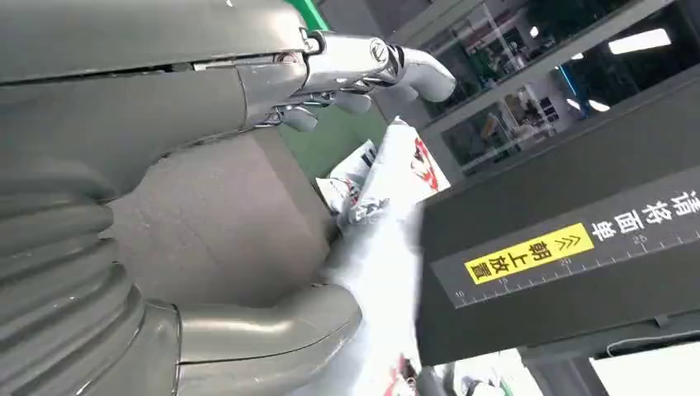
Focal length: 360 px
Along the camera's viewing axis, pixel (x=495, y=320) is 28.5 centimeters out.
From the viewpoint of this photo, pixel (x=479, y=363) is 42.8 centimeters away.
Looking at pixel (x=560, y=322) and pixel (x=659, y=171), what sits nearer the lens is pixel (x=659, y=171).
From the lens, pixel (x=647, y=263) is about 22.9 centimeters away.
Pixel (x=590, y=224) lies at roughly 23.6 centimeters from the camera.
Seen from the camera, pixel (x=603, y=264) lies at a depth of 24.0 centimeters.
